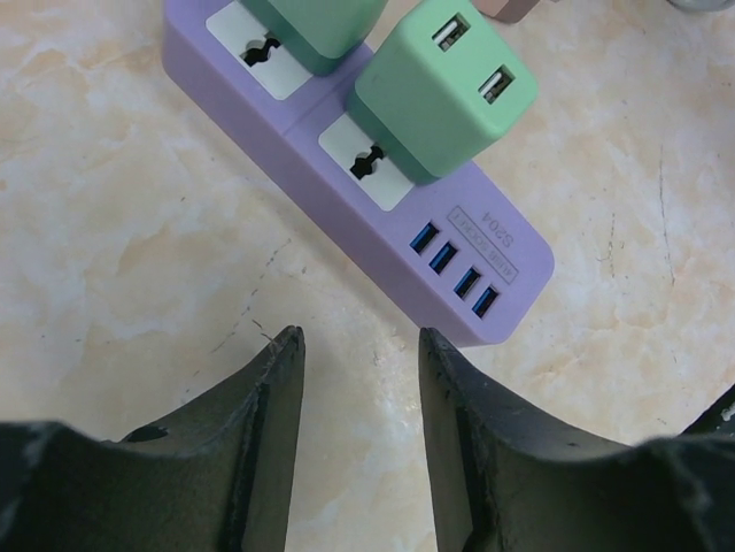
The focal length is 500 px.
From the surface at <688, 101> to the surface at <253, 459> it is 310 millimetres.
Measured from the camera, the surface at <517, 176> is 225 millimetres away.
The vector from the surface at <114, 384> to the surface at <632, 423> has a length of 217 millimetres.
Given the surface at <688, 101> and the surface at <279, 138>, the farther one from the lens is the surface at <688, 101>.
